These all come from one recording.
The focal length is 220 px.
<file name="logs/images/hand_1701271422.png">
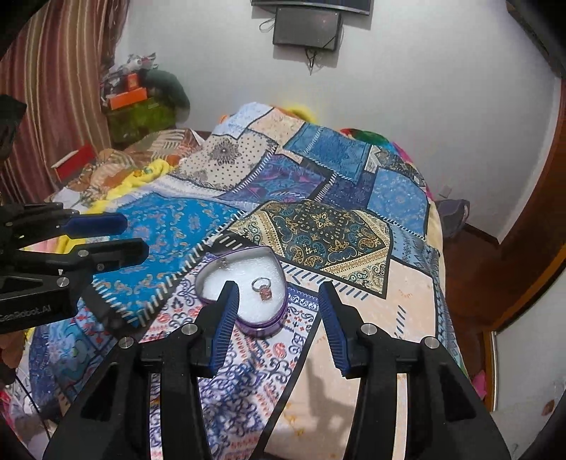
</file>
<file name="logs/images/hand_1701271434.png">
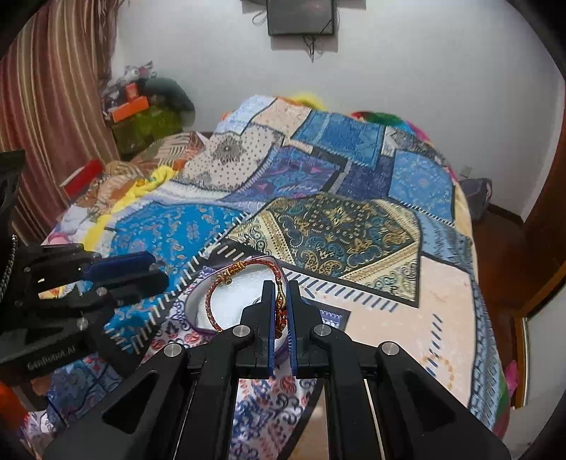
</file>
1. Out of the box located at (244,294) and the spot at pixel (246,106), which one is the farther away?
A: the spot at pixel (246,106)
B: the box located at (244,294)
A
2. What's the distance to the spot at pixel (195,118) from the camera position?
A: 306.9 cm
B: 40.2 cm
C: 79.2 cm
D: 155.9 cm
D
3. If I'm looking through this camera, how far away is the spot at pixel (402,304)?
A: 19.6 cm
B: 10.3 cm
A
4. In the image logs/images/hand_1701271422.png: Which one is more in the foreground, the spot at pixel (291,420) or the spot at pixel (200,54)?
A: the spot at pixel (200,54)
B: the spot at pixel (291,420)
B
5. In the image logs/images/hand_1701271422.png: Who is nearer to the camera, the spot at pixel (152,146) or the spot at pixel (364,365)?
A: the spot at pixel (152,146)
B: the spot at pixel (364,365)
B
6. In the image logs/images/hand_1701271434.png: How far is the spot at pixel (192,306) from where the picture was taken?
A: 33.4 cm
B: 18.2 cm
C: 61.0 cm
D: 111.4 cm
B
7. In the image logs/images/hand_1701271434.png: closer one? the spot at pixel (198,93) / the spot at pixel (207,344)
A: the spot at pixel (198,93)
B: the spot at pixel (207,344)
B
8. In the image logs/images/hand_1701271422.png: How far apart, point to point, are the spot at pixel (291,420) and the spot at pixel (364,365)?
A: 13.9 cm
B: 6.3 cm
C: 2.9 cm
A
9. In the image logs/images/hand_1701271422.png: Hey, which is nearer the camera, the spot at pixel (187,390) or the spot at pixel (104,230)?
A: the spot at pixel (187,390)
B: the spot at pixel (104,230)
A
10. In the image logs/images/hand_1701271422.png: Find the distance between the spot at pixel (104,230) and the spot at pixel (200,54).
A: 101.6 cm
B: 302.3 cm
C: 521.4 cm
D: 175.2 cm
D
